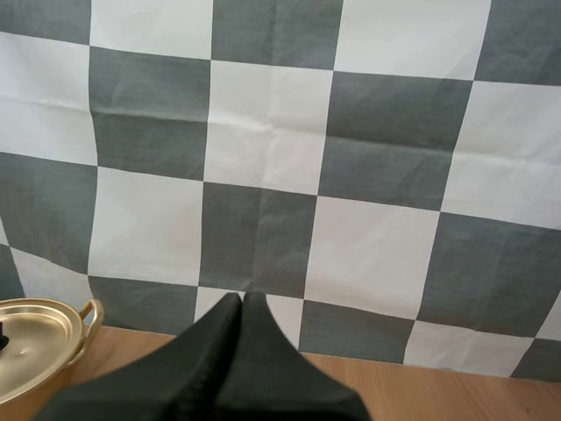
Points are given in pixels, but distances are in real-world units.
A straight line from the spot at pixel (475, 383) to the spot at pixel (127, 313) would be 51.6 centimetres long.
The depth of the spot at pixel (521, 34) is 36.1 centimetres.
The range from the camera to the spot at pixel (507, 129) is 39.1 centimetres.
